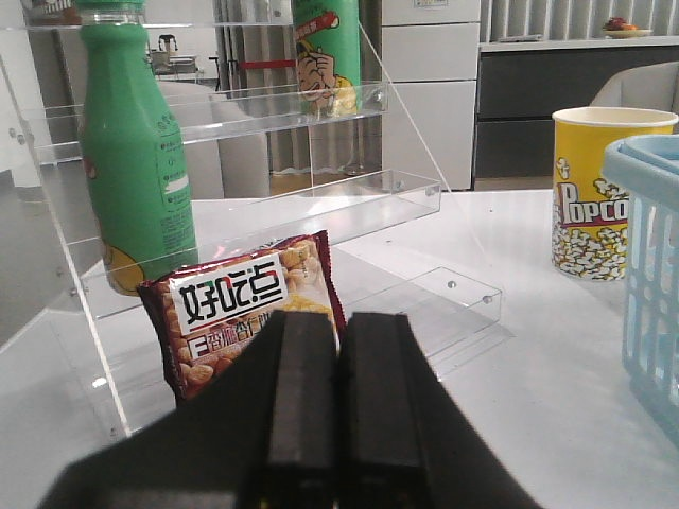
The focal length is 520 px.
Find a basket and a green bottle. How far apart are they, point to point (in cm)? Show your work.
Basket: at (642, 163), depth ≈ 32.4 cm
Green bottle: at (131, 137), depth ≈ 33.3 cm
Gap in the image plane ≈ 32.0 cm
Depth gap = 33.3 - 32.4 = 0.9 cm
Distance = √(gap in the image plane² + depth gap²) = √(32.0² + 0.9²) = 32.0 cm
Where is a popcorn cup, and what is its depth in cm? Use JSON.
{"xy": [590, 206], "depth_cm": 55.0}
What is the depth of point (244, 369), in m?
0.090
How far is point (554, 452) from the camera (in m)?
0.351
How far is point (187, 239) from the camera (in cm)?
37.6
